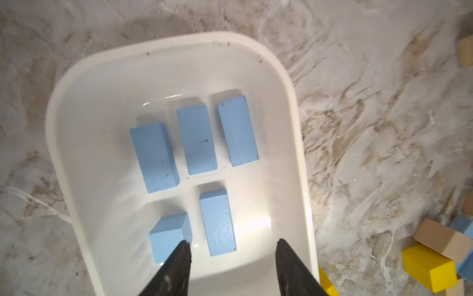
**If you measured straight from the blue block at (234, 112) to the white tray at (125, 88) with a ruler, what would you get (mm)?**
90mm

**The blue block at (234, 112) width (mm)?**
28mm

**Need depth of the yellow cube at (427, 265) from the camera. (Unit: mm)**
188mm

